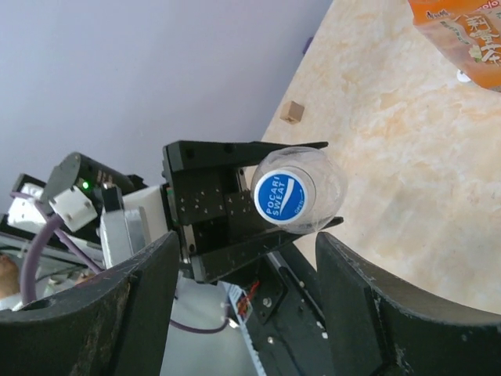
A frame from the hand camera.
As seen in the frame, on which horizontal side of the blue cap at (280, 192) are the fingertips?
left
Please indicate whether the gripper jaws are to the right or left of the bottle in the image.
left
